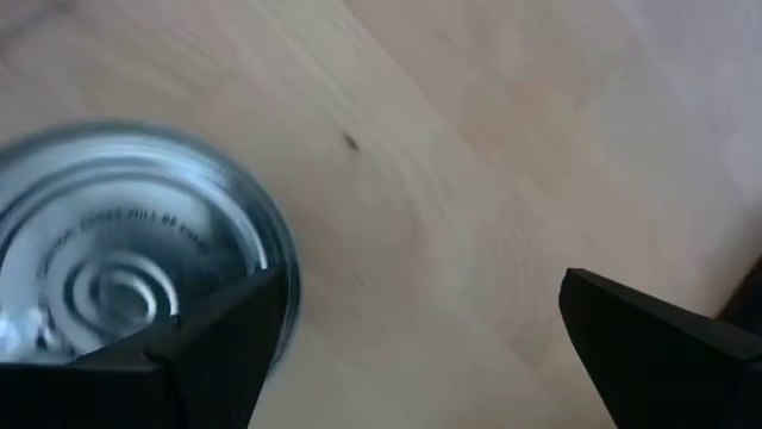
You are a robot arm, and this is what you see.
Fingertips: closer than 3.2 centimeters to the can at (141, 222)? Nope.
